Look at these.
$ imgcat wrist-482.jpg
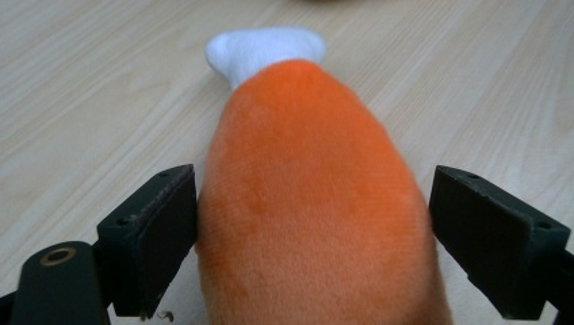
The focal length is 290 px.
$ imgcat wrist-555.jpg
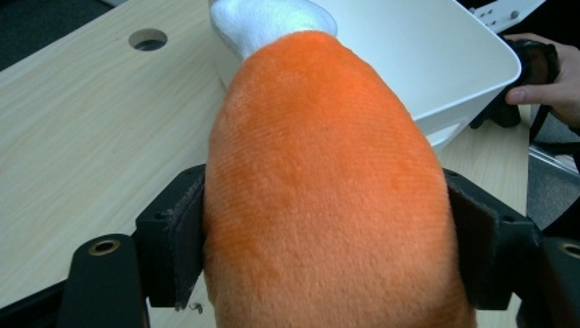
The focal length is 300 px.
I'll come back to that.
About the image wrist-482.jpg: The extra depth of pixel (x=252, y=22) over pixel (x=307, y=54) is 5.5 centimeters.
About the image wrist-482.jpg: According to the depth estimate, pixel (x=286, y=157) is 8.1 centimeters from the camera.
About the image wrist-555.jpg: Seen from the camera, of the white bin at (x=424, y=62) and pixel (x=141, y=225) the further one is the white bin at (x=424, y=62).
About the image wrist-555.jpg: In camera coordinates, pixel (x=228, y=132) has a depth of 7.2 centimeters.
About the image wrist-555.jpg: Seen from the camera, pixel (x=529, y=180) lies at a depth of 127.8 centimeters.
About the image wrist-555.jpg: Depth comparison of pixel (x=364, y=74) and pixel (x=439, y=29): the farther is pixel (x=439, y=29).
